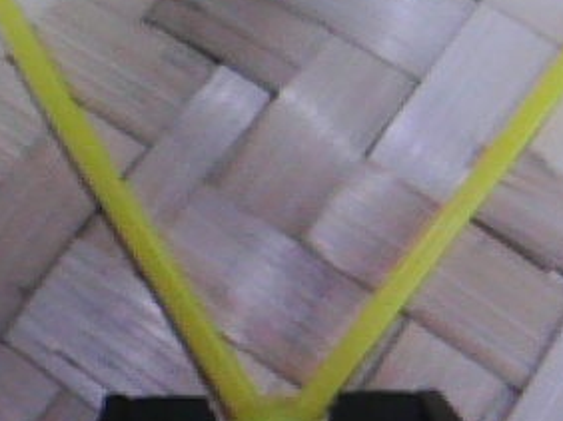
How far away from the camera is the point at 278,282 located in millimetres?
132

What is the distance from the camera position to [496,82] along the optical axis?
14.3 centimetres

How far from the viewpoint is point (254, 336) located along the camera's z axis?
13.0cm

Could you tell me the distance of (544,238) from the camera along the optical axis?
0.14 meters

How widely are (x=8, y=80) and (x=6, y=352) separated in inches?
1.53

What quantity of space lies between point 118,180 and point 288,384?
3.6 cm

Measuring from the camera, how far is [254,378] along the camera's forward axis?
12.8 cm

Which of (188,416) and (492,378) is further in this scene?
(492,378)

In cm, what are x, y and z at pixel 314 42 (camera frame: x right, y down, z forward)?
(0.5, -2.4, 14.3)

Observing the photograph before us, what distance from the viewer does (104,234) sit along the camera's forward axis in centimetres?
13.4

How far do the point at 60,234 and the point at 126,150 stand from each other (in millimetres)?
15

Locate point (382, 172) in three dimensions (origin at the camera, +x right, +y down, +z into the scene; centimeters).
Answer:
(1.4, -0.5, 13.7)

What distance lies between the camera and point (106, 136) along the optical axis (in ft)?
0.45

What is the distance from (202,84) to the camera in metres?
0.14

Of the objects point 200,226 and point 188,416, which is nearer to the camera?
point 188,416

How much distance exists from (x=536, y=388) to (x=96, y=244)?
6.2 centimetres

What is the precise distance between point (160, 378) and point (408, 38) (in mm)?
60

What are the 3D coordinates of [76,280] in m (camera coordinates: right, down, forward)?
(-0.028, 0.009, 0.132)

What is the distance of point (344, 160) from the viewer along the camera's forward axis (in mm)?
137

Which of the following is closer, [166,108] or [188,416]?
[188,416]
